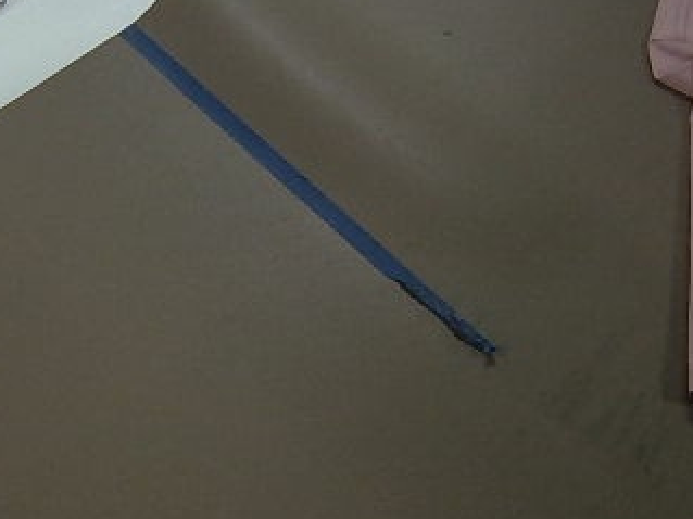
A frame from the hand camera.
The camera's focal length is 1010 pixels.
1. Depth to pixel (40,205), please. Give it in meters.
0.464 meters.
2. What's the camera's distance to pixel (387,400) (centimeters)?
42.6 centimeters.
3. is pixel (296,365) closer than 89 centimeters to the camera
Yes.
